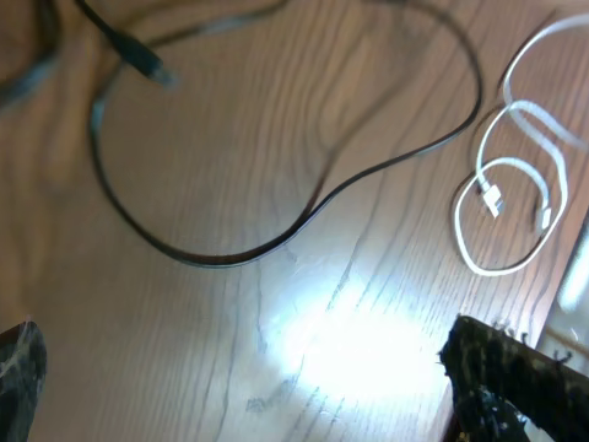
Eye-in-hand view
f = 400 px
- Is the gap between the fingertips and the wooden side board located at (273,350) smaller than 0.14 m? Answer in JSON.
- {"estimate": false}
